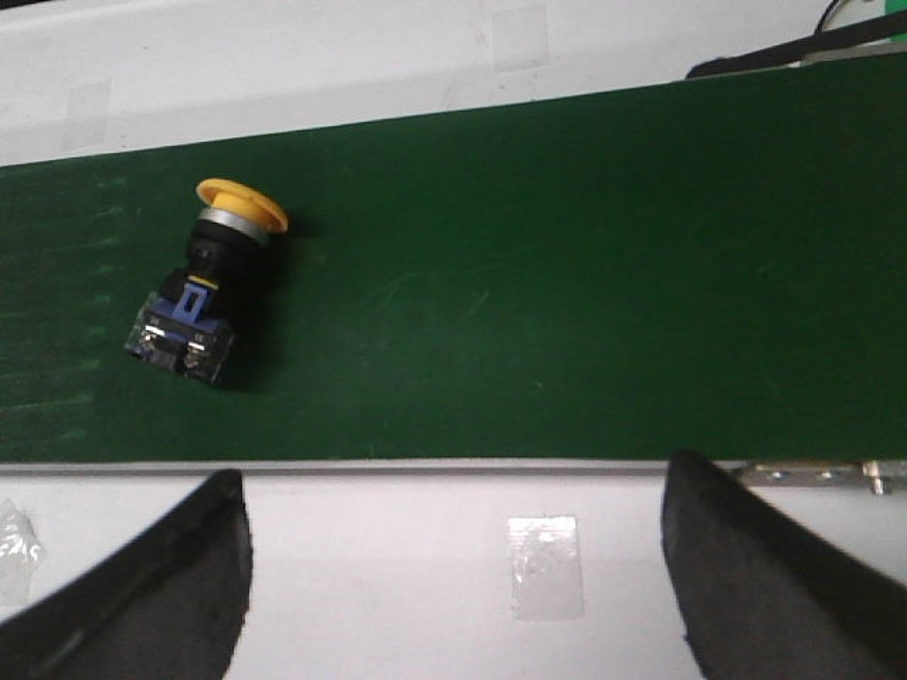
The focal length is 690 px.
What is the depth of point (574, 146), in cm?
27.9
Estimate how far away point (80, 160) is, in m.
0.331
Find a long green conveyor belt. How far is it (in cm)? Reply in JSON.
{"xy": [646, 272], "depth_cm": 25.9}
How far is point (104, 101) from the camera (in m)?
0.433
